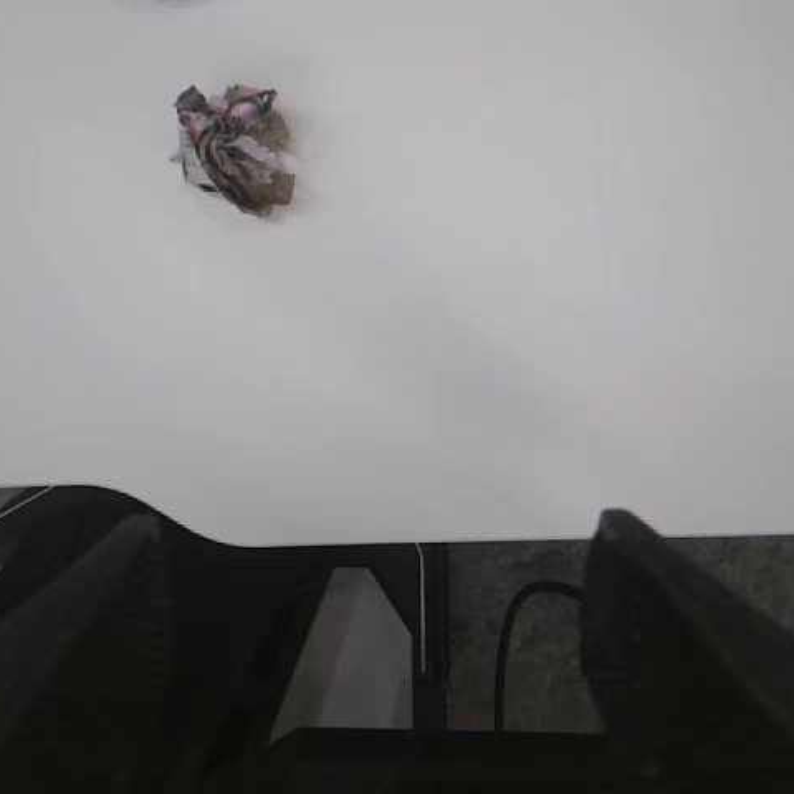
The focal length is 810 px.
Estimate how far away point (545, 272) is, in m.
0.280
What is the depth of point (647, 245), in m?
0.277
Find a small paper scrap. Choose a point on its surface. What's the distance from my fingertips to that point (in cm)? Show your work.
Where the fingertips would meet: at (371, 535), depth ≈ 12.1 cm
Small paper scrap: at (234, 136), depth ≈ 26.5 cm
Ahead = object depth − fingertip depth = 26.5 − 12.1 = 14.4 cm
Right of the fingertips ≈ -4.6 cm
Down from the fingertips ≈ -10.0 cm
Straight-line distance = √(ahead² + right² + down²) = √(14.4² + (-4.6)² + (-10.0)²) = 18.1 cm
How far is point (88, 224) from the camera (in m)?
0.293
